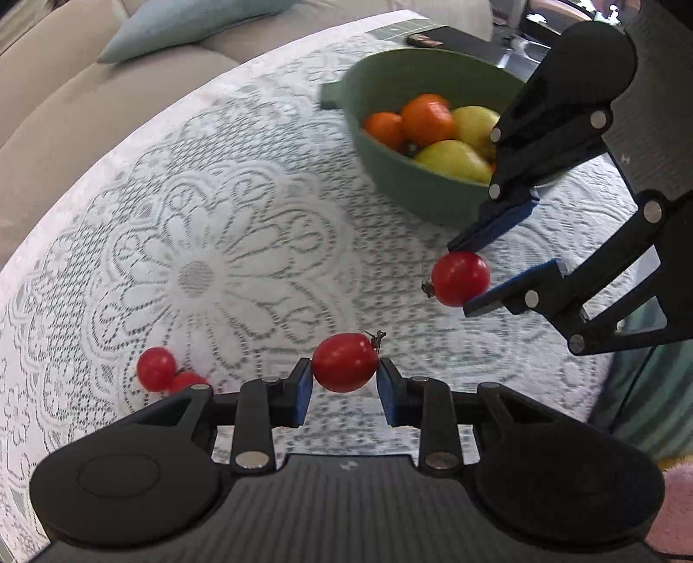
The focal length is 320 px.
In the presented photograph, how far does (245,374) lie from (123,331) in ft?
0.381

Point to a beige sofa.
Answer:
(65, 108)

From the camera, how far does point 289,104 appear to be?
0.324 m

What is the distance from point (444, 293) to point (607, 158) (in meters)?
0.382

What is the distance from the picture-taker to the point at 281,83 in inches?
13.71

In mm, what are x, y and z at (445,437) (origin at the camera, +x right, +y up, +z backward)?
(24, -37, -71)

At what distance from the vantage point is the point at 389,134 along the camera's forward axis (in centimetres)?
24.2

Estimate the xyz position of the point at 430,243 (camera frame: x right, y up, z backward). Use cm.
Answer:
(6.3, 3.6, -24.3)

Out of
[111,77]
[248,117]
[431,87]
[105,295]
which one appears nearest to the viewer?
[105,295]

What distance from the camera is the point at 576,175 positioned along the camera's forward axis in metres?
0.284

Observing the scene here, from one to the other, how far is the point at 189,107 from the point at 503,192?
0.399m

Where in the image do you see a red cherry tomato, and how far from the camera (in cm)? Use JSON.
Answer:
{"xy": [345, 362], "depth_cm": 14.9}

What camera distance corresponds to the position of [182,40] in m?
0.438

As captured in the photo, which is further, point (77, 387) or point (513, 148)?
point (77, 387)

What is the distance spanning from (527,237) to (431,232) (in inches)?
3.49

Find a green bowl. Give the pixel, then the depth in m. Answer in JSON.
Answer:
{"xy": [390, 176], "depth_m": 0.199}

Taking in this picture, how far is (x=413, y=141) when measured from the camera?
9.14 inches

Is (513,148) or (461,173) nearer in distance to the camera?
(513,148)

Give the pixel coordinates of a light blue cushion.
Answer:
[191, 24]

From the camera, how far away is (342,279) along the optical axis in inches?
9.09

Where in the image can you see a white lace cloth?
[224, 269]

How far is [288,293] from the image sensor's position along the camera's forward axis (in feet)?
0.744
